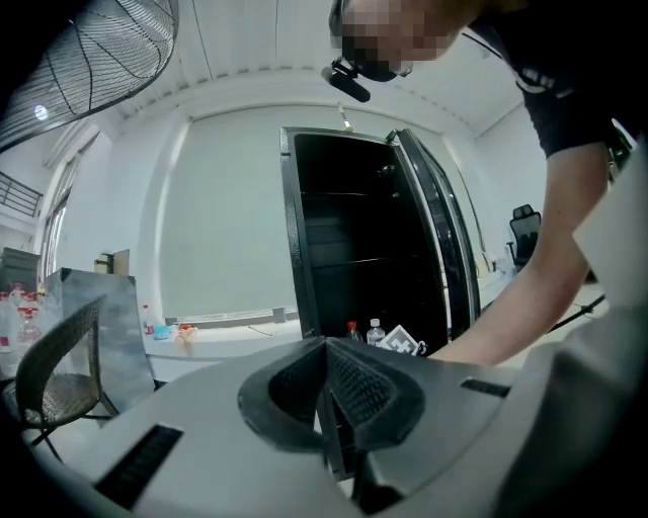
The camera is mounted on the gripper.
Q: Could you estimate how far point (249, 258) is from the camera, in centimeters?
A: 101.4
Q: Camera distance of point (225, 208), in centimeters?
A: 103.2
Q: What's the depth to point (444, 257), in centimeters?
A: 33.7
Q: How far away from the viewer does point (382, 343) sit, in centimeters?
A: 24.2
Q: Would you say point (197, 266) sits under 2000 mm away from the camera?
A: Yes.
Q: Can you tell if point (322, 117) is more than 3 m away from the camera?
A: No.
